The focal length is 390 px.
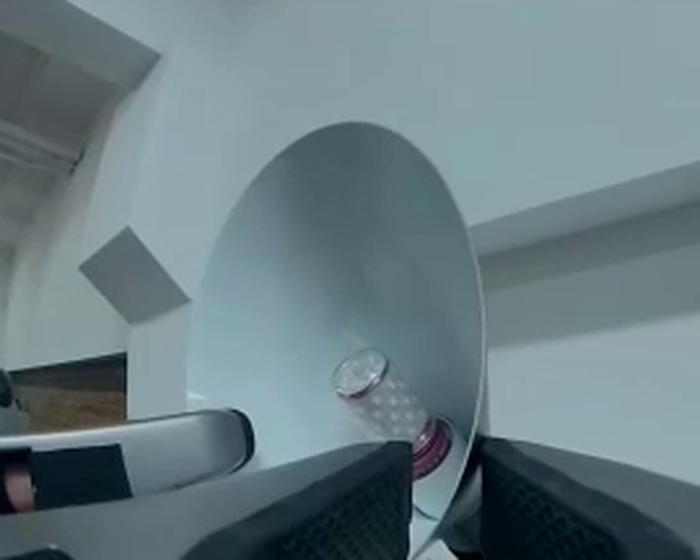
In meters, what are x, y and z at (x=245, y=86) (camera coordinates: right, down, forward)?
(-0.289, -0.490, 0.966)

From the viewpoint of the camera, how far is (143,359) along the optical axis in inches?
39.75

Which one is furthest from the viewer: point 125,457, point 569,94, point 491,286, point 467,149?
point 491,286

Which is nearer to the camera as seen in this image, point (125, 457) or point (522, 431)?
point (125, 457)

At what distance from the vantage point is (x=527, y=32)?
0.464 m

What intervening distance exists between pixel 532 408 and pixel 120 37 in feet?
4.264

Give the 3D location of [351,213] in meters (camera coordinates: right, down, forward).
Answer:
(0.000, -0.025, 0.148)

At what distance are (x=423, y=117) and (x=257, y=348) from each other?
0.503 meters

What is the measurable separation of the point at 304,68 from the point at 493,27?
1.463ft

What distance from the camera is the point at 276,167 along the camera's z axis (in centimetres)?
15.8

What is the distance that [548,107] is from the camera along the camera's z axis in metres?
0.429

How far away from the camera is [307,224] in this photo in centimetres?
15.7

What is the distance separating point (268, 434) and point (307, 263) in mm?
75

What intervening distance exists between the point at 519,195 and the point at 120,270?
2.982 feet

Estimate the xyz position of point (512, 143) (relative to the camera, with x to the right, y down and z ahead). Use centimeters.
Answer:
(20.4, -17.8, 45.6)

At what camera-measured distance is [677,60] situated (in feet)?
1.044

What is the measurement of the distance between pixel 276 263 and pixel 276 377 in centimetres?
4.8

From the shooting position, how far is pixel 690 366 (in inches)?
15.33

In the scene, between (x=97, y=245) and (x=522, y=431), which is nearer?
(x=522, y=431)

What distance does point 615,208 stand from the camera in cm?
43.5

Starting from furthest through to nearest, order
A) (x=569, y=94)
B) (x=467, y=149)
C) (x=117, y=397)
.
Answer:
(x=117, y=397) → (x=467, y=149) → (x=569, y=94)

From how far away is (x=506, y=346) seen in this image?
57.7cm

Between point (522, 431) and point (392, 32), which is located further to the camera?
point (392, 32)
